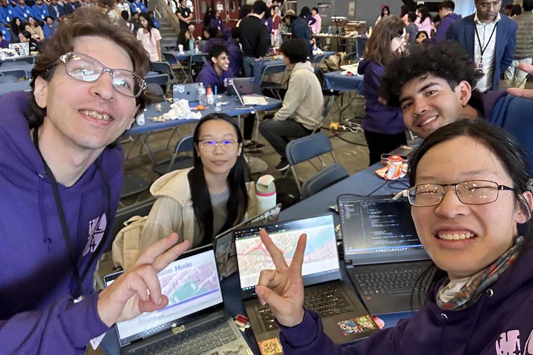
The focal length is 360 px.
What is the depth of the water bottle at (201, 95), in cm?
432.8
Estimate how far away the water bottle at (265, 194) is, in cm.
187.7
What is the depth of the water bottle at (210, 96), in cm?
433.6
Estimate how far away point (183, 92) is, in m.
4.309
